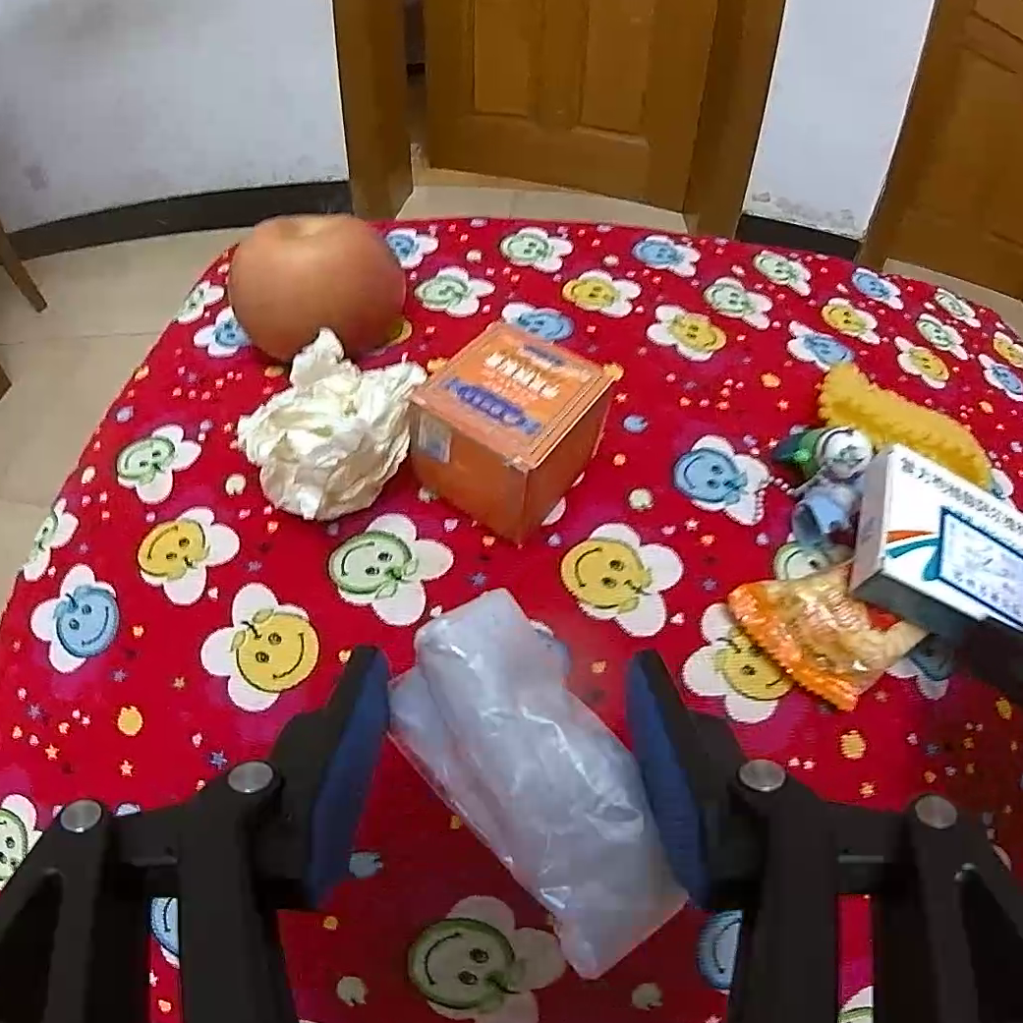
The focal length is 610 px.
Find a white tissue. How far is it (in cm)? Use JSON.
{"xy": [327, 439], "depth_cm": 16.6}
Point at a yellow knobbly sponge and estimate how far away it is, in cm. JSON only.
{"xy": [846, 399], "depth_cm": 20.6}
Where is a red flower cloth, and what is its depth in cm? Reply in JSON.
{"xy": [120, 692], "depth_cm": 15.3}
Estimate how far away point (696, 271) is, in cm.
30.0
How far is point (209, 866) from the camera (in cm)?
5.6
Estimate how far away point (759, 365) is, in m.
0.254
